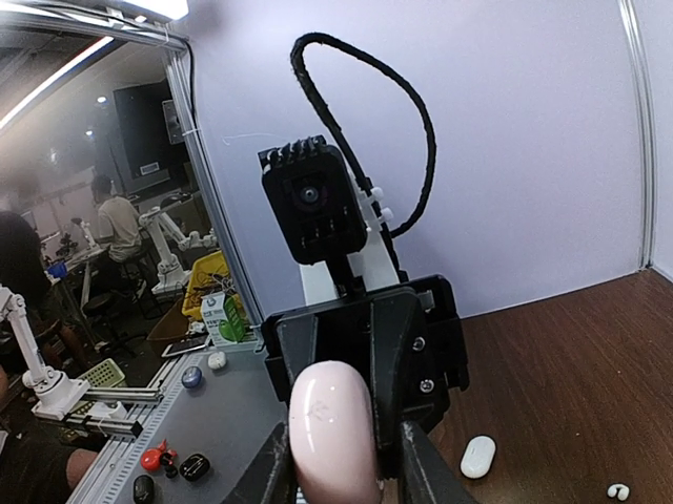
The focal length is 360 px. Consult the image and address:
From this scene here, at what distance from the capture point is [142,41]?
0.49m

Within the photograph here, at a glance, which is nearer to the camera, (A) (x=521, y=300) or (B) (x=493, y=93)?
(B) (x=493, y=93)

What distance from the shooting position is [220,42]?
2.033 feet

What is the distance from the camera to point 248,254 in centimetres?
78.9

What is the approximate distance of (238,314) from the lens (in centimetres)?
88.3

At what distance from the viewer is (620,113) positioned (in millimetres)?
594

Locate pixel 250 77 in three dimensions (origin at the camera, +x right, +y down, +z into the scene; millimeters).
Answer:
(-182, -347, 645)

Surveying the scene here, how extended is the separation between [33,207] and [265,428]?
386.4cm

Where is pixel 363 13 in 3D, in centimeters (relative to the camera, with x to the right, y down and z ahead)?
(4.2, -45.7, 58.5)

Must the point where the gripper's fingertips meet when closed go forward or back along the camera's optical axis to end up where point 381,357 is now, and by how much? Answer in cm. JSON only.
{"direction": "forward", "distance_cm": 3.1}

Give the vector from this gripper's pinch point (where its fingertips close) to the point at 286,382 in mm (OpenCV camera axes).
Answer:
(-30, 14, 82)

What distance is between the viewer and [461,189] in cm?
69.6

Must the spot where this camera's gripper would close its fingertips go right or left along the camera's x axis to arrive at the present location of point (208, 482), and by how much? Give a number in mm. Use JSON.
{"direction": "left", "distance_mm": 217}

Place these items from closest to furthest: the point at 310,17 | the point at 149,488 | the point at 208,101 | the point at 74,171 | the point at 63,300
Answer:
the point at 149,488 < the point at 310,17 < the point at 208,101 < the point at 63,300 < the point at 74,171

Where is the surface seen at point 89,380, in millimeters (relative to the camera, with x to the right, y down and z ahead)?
(-820, 427, 909)

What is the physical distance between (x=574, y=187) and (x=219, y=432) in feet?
2.92

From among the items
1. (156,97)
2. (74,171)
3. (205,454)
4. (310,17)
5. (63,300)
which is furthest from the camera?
(74,171)

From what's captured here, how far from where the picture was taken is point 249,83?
65.0 cm

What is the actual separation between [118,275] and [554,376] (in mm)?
3690

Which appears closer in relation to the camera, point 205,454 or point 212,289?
point 205,454

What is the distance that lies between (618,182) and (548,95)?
0.28 metres

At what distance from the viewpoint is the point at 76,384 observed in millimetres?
730

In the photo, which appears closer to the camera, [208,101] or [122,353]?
[208,101]

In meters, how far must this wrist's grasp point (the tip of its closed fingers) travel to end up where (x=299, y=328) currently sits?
0.07

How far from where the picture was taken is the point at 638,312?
0.54 metres

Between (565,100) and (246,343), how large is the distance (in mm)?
937

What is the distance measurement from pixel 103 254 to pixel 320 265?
146.38 inches
